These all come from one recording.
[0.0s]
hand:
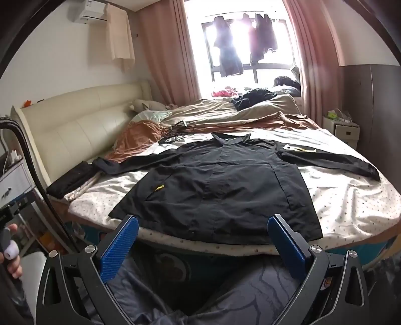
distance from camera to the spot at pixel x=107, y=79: 134.8 centimeters
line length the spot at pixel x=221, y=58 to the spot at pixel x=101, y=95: 172.3 centimeters
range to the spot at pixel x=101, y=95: 118.5 centimeters
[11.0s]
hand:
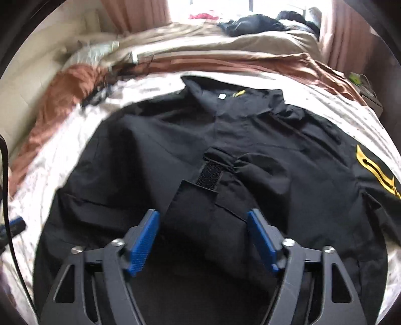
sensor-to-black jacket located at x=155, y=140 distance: 23.9 centimeters
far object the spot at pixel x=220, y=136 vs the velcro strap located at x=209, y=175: the spot at pixel x=220, y=136
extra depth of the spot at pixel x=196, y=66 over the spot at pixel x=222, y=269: 33.4 centimeters
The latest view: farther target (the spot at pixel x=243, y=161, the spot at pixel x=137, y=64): the spot at pixel x=137, y=64
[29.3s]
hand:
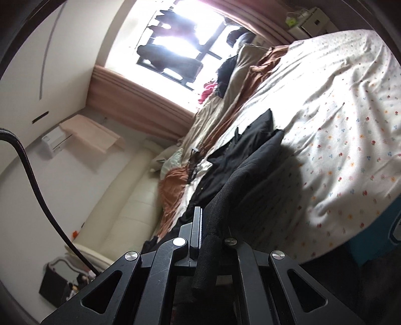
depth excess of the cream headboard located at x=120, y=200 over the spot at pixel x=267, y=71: 72.1 centimeters
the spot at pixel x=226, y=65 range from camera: 128.0 centimeters
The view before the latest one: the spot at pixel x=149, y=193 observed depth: 18.4 centimeters
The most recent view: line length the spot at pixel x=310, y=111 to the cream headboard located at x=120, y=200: 171.3 centimeters
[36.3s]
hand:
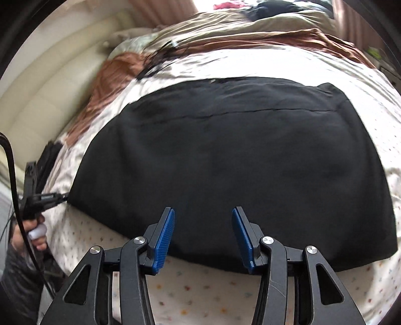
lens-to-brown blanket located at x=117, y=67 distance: 70.2 centimeters
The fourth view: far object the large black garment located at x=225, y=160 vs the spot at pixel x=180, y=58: the spot at pixel x=180, y=58
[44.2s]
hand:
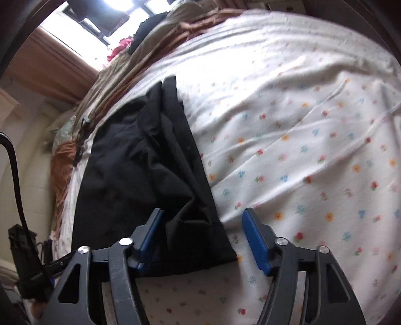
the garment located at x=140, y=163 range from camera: 18.1 centimeters
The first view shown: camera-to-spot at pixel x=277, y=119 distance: 111.1 centimeters
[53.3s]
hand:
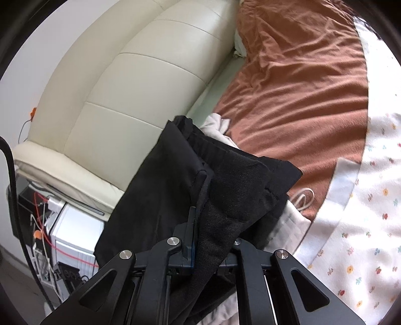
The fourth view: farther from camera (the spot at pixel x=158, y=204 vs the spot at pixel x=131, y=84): the spot at pixel x=131, y=84
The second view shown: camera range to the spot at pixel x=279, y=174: 18.4 centimeters
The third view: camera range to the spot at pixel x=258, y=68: 84.0 centimeters
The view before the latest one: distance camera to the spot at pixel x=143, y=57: 66.1 centimeters
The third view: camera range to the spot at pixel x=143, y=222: 139.6 centimeters
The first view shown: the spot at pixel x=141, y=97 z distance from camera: 184.9 centimeters
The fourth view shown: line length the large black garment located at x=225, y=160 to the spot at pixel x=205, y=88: 21.0 centimeters
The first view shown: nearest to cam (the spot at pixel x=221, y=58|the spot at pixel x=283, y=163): the spot at pixel x=283, y=163
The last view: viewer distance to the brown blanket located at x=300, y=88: 21.1 centimeters
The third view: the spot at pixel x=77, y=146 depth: 161.6 centimeters
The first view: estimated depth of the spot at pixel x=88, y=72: 104.7 centimeters
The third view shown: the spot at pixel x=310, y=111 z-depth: 29.4 centimeters
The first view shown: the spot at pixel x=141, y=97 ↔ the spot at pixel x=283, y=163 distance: 201.5 centimeters
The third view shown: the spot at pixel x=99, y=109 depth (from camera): 196.4 centimeters
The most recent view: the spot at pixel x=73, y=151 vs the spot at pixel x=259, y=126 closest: the spot at pixel x=259, y=126
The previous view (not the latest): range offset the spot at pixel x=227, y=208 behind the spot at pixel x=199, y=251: 2.2 centimeters
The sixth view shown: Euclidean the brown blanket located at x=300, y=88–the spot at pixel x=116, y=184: 58.9 centimeters
